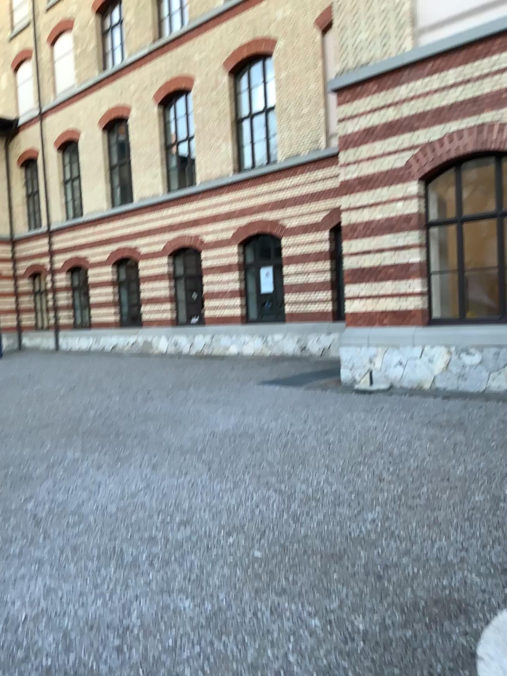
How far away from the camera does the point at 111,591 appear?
10.1ft

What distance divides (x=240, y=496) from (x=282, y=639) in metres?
1.87

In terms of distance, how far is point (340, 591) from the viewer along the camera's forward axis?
9.69ft

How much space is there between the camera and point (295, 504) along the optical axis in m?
4.22

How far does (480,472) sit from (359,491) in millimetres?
1018

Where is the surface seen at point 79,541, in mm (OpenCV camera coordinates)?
(-1161, 1413, 3764)

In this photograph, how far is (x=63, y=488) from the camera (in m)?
4.80

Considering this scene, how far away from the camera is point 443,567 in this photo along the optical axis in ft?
10.3

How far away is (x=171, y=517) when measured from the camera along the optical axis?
13.4 feet

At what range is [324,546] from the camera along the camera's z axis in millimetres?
3490

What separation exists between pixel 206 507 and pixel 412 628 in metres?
1.99

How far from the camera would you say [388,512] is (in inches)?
155

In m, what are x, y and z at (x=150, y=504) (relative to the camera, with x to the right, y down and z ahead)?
(-0.79, 1.35, 4.37)

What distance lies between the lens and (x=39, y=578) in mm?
3299

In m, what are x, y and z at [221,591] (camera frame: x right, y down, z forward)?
(-0.16, 1.41, 3.03)
